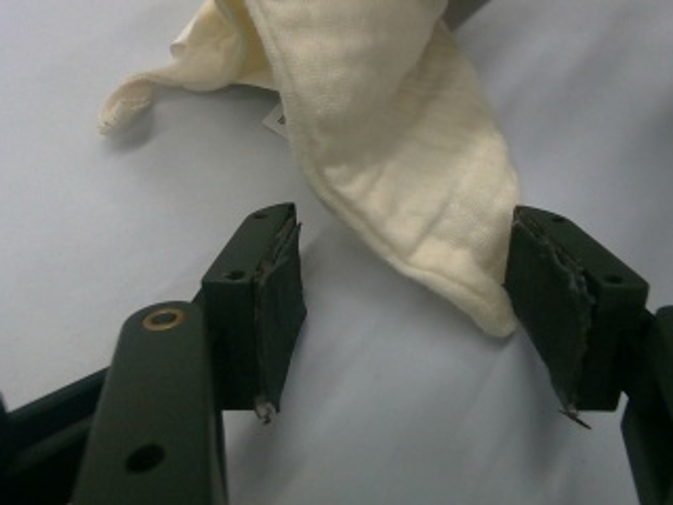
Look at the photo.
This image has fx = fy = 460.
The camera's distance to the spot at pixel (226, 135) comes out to 13 cm.
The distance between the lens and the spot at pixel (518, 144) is 13 cm.
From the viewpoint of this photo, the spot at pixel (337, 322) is 10 cm away.
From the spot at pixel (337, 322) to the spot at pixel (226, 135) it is 6 cm.
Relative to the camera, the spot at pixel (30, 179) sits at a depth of 12 cm.
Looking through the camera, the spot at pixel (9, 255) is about 11 cm away.
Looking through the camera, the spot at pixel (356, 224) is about 8 cm away.
